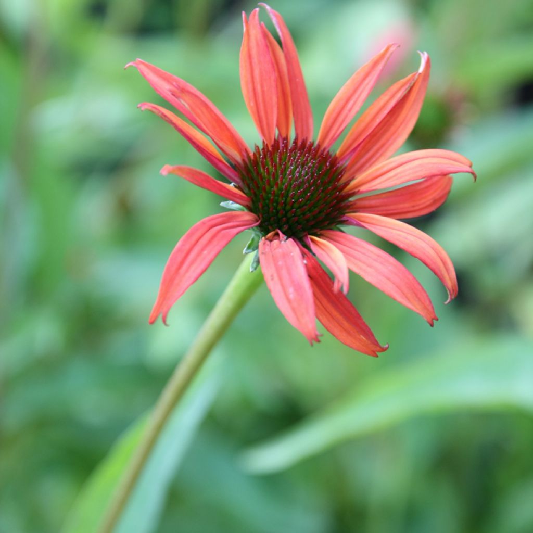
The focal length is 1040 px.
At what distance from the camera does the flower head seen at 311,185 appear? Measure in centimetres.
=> 24.8 cm
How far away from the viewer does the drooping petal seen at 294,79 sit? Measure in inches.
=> 9.7 in
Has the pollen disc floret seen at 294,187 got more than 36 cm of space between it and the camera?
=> no
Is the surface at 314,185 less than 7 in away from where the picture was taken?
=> no
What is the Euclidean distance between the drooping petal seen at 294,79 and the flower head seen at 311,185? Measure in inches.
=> 1.0 in
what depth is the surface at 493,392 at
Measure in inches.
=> 11.7 in
